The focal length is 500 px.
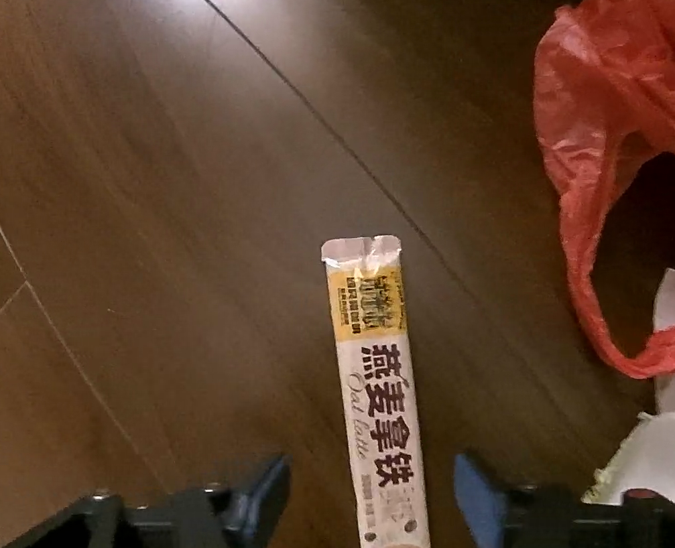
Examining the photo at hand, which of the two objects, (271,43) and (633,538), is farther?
(271,43)

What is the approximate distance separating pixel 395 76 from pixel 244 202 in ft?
0.274

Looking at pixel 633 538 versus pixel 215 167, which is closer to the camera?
pixel 633 538

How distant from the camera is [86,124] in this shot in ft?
0.744

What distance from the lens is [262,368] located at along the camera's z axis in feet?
0.604

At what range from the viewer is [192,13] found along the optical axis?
0.236 m

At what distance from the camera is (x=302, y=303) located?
0.188 m

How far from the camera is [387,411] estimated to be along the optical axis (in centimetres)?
17.0

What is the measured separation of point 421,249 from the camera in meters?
0.188

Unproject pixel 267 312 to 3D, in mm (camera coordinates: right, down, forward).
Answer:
(-26, 14, 189)

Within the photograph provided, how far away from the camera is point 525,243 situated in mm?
184

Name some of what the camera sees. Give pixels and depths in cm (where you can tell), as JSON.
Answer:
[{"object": "flat latte sachet", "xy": [382, 420], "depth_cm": 17.0}, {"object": "dark brown wooden floor", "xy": [110, 198], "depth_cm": 21.3}, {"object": "red plastic bag", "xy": [647, 164]}]

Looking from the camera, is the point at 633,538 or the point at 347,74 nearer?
the point at 633,538

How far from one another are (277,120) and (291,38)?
0.048 metres

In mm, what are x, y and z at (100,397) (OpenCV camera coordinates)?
(-100, 47, 190)

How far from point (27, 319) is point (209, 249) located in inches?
3.83

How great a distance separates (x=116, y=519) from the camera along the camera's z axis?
3.28 inches

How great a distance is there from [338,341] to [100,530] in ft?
0.368
